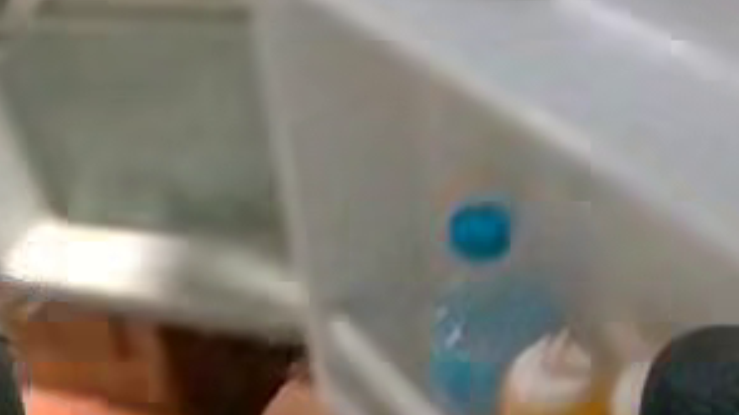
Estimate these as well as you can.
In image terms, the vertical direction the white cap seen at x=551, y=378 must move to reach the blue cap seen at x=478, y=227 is up.
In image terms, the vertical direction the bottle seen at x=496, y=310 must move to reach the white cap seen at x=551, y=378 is down.
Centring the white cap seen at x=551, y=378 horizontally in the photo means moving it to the left.
